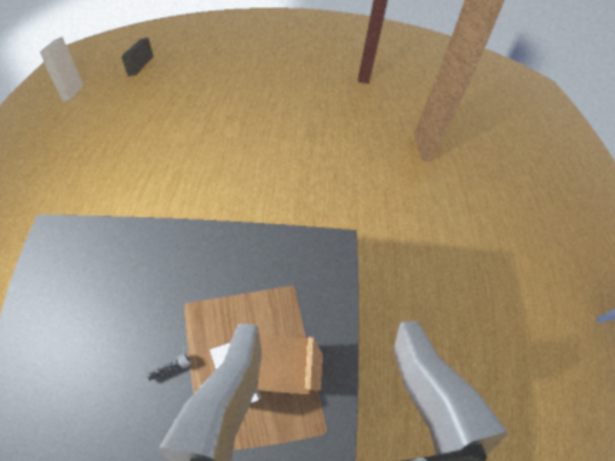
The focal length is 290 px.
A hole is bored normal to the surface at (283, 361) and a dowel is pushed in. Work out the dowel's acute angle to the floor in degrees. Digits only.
90
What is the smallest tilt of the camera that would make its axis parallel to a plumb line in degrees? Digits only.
32
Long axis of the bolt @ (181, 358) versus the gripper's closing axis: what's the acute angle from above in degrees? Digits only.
30
